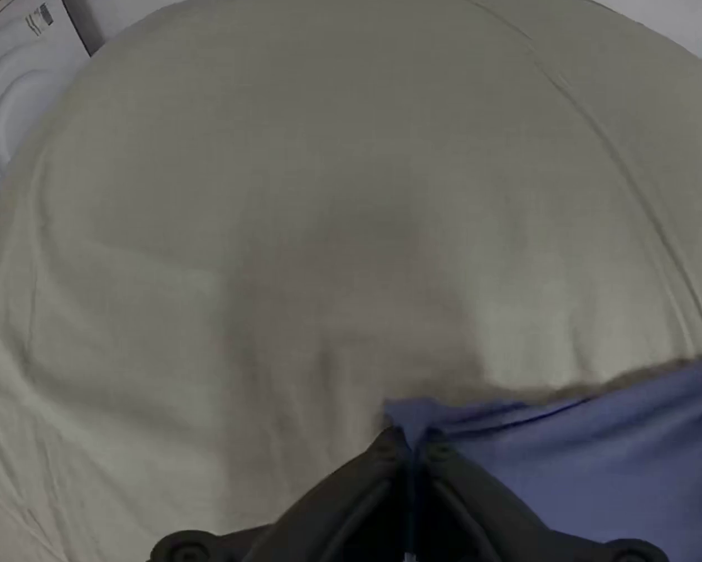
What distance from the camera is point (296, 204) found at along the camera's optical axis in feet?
0.54

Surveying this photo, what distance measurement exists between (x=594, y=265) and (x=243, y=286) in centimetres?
17.8

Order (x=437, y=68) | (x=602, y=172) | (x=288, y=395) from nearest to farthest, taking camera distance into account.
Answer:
1. (x=288, y=395)
2. (x=602, y=172)
3. (x=437, y=68)

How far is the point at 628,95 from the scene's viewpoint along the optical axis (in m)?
0.19

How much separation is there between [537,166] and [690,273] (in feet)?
0.41

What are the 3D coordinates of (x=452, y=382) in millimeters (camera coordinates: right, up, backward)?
(40, -42, -120)

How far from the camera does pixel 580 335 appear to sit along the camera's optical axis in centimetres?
11.8

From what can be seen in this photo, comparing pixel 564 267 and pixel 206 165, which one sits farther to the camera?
pixel 206 165

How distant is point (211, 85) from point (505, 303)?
0.29m

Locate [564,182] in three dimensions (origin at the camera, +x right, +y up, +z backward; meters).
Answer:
(0.122, 0.061, -0.151)

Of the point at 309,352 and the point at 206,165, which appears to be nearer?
the point at 309,352

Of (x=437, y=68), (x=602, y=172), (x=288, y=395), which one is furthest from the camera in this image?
(x=437, y=68)

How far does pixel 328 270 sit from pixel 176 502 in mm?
135

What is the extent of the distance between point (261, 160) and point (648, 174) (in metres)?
0.27

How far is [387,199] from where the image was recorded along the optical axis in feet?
0.52

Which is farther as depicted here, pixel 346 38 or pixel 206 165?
pixel 346 38

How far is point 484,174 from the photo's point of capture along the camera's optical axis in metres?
0.16

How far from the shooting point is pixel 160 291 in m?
0.15

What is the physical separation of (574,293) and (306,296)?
0.419 ft

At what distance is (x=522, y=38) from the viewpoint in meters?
0.24

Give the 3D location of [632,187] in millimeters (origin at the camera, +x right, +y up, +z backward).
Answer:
(182, 67, -146)

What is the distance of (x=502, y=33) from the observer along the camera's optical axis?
245 millimetres

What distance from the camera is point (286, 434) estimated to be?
0.12m
